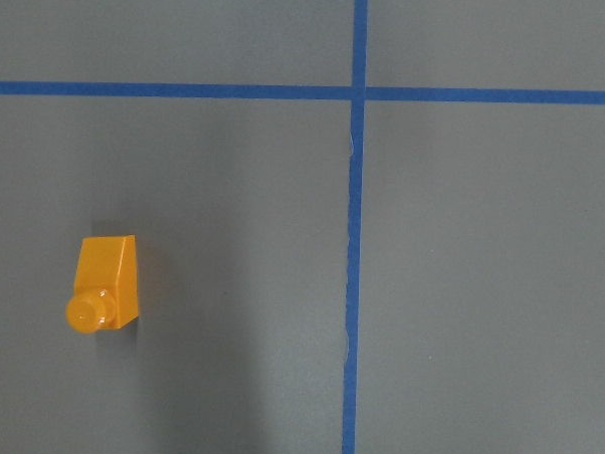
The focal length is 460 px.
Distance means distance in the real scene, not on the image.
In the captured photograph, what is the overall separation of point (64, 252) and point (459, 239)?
29.9 cm

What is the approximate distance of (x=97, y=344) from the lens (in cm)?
35.5

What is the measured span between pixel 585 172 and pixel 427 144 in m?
0.12

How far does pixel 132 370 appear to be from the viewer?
35.7 centimetres

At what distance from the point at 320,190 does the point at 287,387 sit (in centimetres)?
15.3

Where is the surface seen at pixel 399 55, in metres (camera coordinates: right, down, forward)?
(0.072, -0.127, 0.343)

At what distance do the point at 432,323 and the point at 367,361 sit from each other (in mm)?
58

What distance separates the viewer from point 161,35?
0.34 metres

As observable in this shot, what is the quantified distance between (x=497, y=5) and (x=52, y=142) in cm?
34.5

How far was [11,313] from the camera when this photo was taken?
1.158 ft

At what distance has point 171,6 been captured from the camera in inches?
13.38

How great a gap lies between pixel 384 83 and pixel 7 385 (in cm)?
36.8

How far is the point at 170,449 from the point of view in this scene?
14.22 inches

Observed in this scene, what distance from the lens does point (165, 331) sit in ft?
1.17

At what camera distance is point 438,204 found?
351 mm

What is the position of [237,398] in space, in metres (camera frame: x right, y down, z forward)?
(-0.050, 0.132, 0.359)

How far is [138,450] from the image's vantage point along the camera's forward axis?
0.36 metres

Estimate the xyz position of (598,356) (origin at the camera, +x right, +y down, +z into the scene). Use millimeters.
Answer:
(228, 100, 359)
